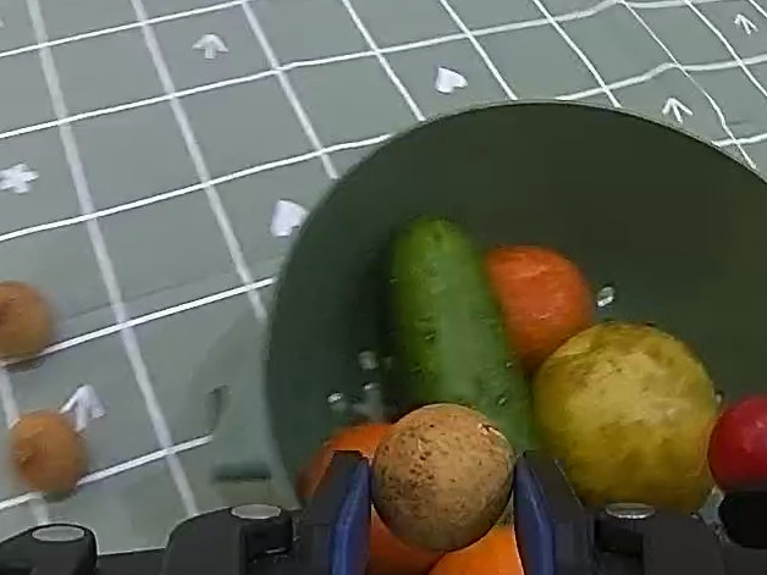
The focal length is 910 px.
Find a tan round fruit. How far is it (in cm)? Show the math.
Location: (443, 475)
Endpoints: (390, 532), (492, 423)
Apparent span = sqrt((492 - 390)**2 + (532 - 423)**2) = 149 px
Physical span ~ 2.6 cm
Depth = focal length * physical span / apparent span = 910 * 2.6 / 149 = 15.9 cm
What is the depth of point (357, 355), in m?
0.288
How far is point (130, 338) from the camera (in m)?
0.303
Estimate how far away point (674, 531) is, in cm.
10.8
